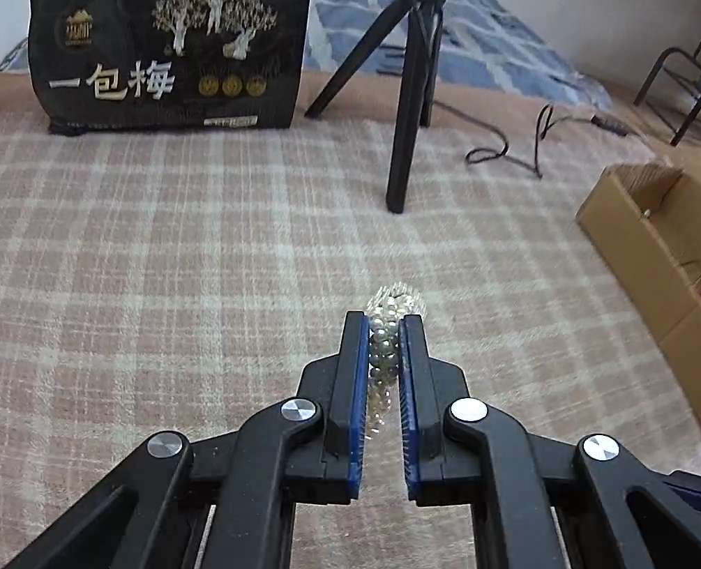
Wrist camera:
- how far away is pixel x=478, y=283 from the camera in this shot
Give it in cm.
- About 29.6 centimeters.
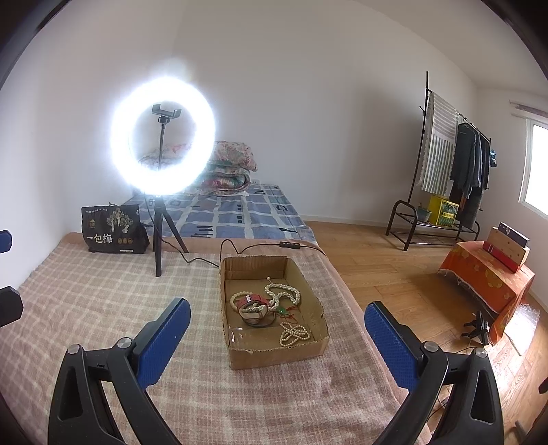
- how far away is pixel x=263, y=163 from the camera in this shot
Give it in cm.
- About 165.2 centimeters.
